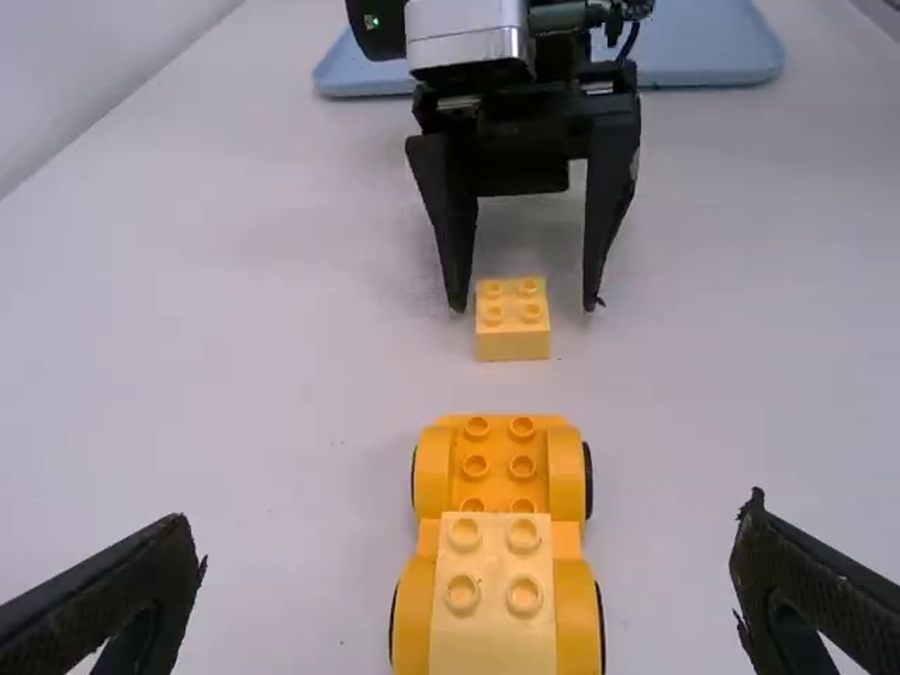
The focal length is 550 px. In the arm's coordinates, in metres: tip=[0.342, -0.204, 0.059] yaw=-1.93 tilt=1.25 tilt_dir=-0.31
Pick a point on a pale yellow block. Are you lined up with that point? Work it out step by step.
Pale yellow block: at (491, 591)
Where the gripper would land if lowered straight down: (500, 648)
Error right in the picture: about -0.002 m
Error up in the picture: about 0.014 m
Picture right, in the arm's axes = (cos(yaw), sin(yaw)) = (cos(-1.93), sin(-1.93)) = (-0.352, -0.936)
Picture up, in the arm's axes = (-sin(yaw), cos(yaw)) = (0.936, -0.352)
Move = error right * picture right + error up * picture up = -0.002 * (-0.352, -0.936) + 0.014 * (0.936, -0.352) = (0.014, -0.003) m
Target = tip + move = (0.342, -0.204) + (0.014, -0.003) = (0.356, -0.207) m
Length of the move = sqrt(0.014^2 + (-0.003)^2) = 0.014 m
Lined up (within 0.02 m)? 0.014 < 0.02, so yes
